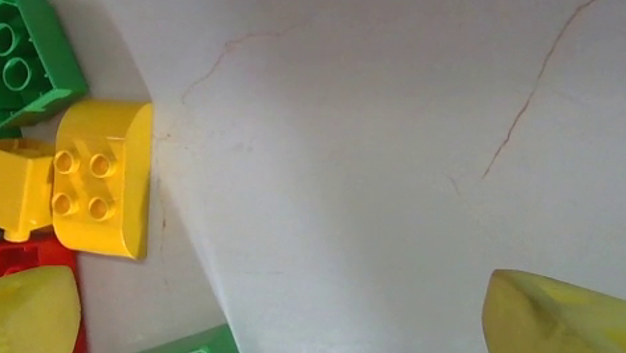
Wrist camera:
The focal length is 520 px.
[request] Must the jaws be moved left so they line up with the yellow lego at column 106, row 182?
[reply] Yes.
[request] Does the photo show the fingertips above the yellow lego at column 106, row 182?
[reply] No.
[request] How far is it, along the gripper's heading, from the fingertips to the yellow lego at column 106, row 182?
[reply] 9.2 centimetres.
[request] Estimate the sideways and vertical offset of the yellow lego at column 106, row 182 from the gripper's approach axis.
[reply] 6.5 centimetres to the left and 4.0 centimetres down.
